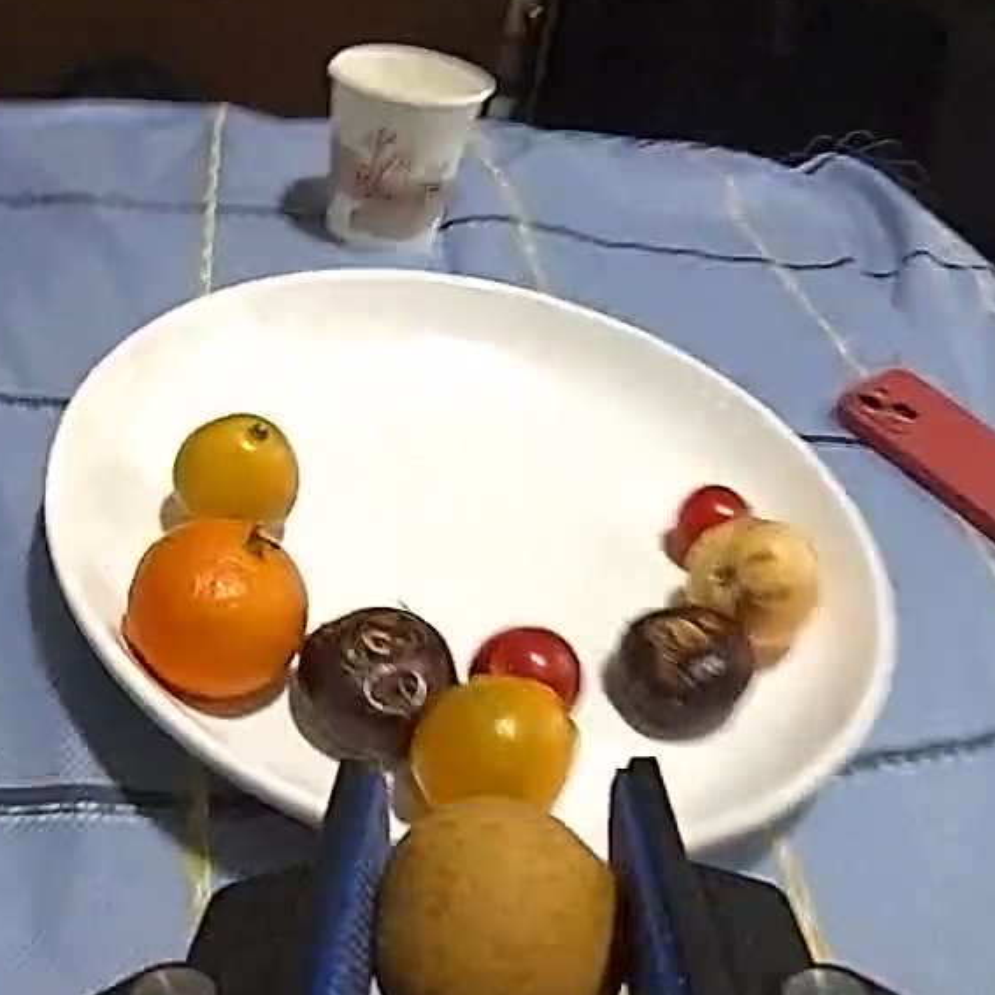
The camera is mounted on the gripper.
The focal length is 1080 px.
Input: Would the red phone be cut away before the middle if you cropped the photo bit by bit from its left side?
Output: no
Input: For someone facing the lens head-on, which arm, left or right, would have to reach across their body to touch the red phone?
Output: right
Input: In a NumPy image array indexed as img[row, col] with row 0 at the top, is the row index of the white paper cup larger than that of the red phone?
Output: no
